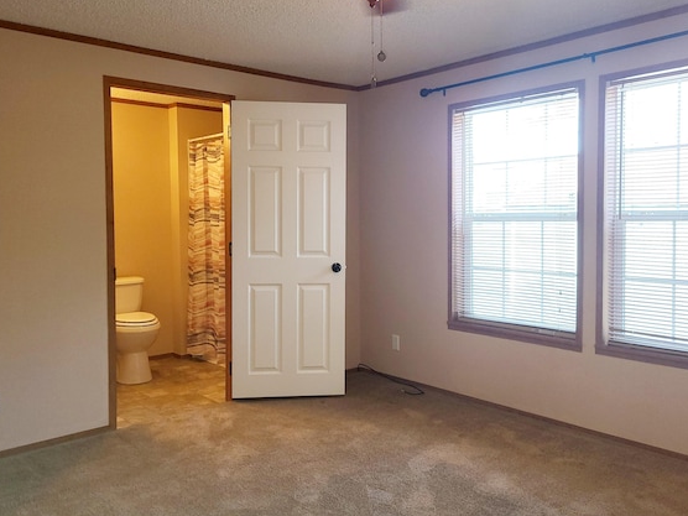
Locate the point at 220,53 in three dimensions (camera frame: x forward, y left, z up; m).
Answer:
(3.75, 0.80, 1.33)

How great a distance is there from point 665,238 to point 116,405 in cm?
348

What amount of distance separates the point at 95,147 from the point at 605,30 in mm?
3025

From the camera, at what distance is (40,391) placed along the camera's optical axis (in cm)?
329

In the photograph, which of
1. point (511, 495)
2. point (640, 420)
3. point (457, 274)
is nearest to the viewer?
point (511, 495)

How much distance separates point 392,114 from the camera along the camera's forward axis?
450 cm

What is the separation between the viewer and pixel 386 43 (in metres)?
3.56

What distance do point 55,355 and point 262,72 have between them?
7.74 feet

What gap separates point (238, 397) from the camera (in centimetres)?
405

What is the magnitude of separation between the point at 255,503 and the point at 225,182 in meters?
2.23

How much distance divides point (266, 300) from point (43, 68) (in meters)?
1.96

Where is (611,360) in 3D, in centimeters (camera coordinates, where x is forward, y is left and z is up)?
(326, -152, -58)

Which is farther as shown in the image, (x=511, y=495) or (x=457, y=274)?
(x=457, y=274)

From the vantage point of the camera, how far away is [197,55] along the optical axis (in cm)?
377

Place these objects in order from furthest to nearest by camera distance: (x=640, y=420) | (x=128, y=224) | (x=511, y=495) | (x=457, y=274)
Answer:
(x=128, y=224), (x=457, y=274), (x=640, y=420), (x=511, y=495)

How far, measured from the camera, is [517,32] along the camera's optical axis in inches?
132

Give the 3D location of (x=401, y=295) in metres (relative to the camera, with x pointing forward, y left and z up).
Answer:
(4.51, -0.45, -0.29)

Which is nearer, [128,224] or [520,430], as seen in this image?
[520,430]

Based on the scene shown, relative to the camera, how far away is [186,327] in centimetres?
539

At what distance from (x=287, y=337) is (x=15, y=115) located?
7.08 feet

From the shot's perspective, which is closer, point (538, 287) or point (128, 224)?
point (538, 287)

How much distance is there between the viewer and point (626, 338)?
3233mm

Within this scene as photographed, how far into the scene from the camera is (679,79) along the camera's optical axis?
2.97m
